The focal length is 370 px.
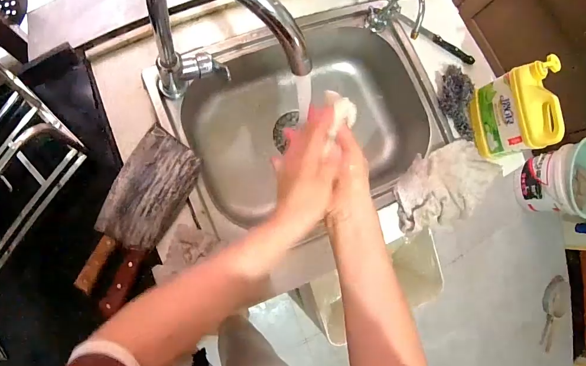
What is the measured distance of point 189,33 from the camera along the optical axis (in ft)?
2.013

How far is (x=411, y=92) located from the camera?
0.780m

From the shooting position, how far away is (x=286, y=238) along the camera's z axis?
1.238ft

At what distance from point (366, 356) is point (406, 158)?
507mm

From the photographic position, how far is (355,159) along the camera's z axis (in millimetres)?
416

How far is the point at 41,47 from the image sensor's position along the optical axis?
55.7cm

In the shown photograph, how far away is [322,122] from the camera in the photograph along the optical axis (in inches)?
16.88

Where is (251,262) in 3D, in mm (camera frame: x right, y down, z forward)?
(-42, 81, 364)

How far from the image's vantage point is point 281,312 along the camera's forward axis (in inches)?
52.68

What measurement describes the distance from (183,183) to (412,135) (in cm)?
50.3

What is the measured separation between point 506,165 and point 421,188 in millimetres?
271

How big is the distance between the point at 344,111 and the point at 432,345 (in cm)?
145.3

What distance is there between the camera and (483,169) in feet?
2.232

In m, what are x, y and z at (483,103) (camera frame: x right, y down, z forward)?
(0.384, -0.158, 0.640)

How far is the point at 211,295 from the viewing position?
0.342 meters

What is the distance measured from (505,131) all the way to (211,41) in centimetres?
56.6

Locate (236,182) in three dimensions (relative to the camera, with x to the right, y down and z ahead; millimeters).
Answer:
(-116, 0, 736)
